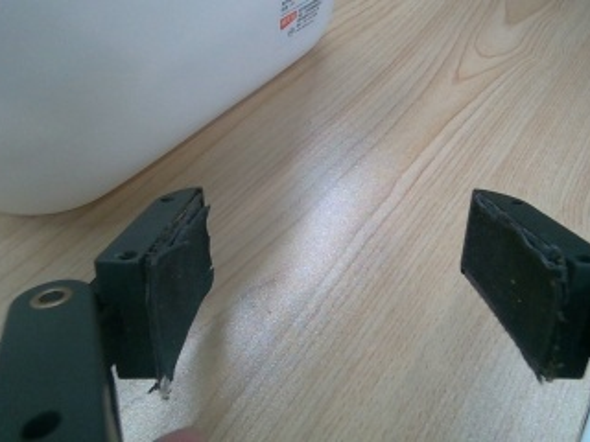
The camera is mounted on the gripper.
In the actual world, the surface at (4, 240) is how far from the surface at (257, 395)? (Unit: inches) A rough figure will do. Best guess: 4 inches.
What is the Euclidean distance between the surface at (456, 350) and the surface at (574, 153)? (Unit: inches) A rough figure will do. Approximately 5 inches.
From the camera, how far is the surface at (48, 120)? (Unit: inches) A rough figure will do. Around 4 inches.
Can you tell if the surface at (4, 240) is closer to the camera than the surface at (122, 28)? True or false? false
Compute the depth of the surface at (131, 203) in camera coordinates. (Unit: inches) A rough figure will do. 6 inches, roughly.
